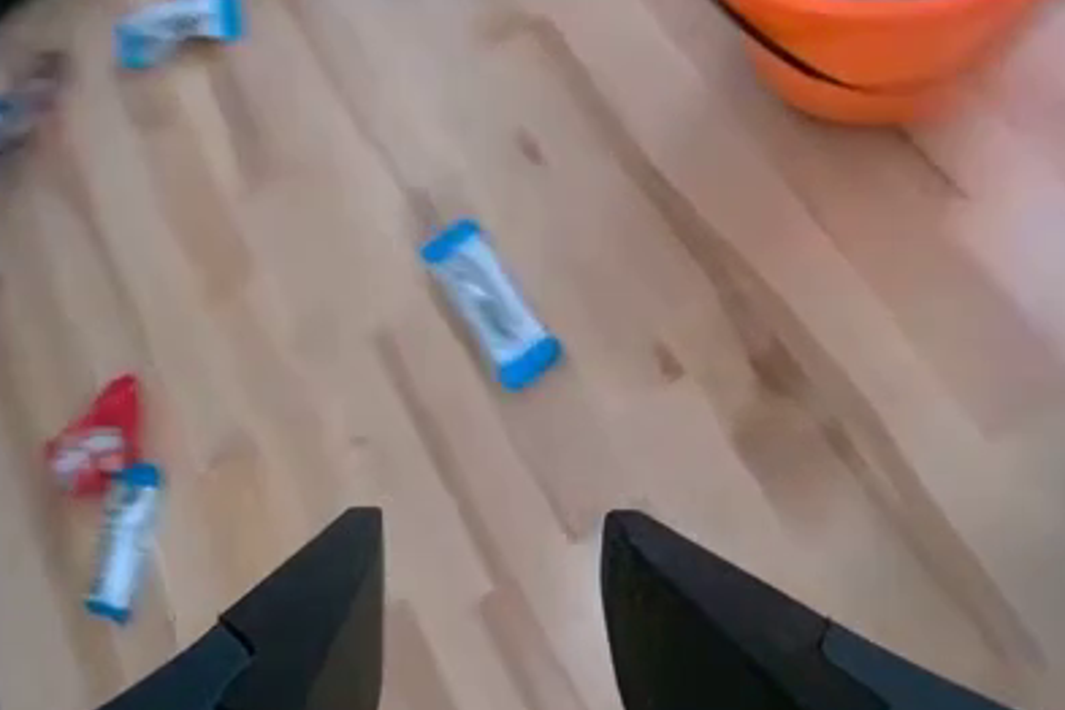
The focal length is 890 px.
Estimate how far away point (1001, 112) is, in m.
0.393
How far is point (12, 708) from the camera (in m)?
0.530
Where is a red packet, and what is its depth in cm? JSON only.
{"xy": [96, 445], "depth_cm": 52.8}
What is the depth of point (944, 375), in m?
0.379
